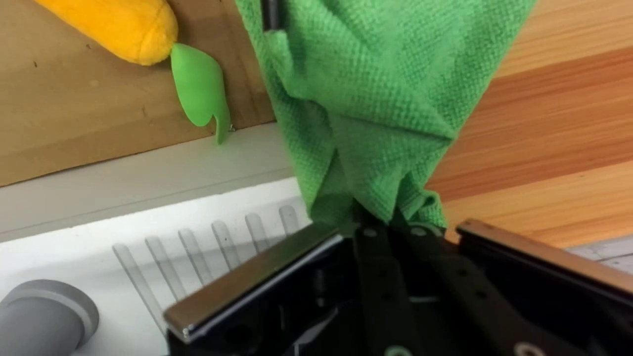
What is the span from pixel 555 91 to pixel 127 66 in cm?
25.6

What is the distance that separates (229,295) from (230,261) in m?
0.122

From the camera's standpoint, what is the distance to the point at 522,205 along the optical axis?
7.85 inches

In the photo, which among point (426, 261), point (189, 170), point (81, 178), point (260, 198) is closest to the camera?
point (426, 261)

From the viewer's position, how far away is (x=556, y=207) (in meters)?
0.201

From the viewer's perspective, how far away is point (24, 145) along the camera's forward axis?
274mm

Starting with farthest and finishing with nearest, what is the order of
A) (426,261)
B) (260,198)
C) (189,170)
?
(189,170) > (260,198) > (426,261)

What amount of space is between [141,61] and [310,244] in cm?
16.8

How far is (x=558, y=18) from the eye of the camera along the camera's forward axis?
159 mm

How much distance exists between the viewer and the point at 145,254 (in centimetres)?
20.5

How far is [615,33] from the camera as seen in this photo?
0.533 feet

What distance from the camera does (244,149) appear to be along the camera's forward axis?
0.242 metres

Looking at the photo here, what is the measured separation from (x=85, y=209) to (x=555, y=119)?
0.261m

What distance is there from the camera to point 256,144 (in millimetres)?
246

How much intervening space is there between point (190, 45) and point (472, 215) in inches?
8.15

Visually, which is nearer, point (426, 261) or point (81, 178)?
point (426, 261)

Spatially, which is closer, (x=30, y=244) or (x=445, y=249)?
(x=445, y=249)

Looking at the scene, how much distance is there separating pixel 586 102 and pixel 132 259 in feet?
0.823

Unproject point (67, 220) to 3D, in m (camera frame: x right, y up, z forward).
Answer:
(-0.140, -0.024, 0.205)

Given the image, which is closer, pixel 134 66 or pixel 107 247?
pixel 107 247

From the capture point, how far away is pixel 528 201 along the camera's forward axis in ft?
0.651

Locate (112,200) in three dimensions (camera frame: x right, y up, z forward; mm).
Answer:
(-122, -13, 217)

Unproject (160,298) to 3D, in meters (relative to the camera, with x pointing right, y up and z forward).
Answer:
(-0.094, -0.073, 0.220)
